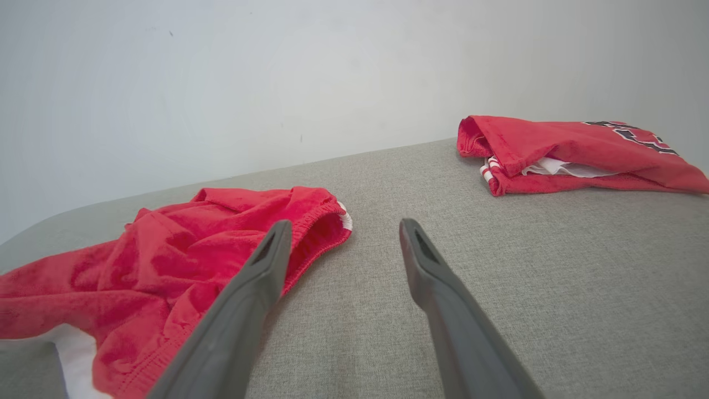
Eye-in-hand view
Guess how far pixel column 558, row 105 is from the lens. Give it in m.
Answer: about 0.558 m
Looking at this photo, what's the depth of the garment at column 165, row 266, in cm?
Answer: about 20.7 cm
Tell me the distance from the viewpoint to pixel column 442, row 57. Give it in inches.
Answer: about 20.6 in
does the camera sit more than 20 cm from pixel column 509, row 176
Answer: yep
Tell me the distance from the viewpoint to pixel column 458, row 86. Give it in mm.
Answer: about 549 mm
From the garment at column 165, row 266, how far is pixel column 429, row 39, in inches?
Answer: about 22.1 in
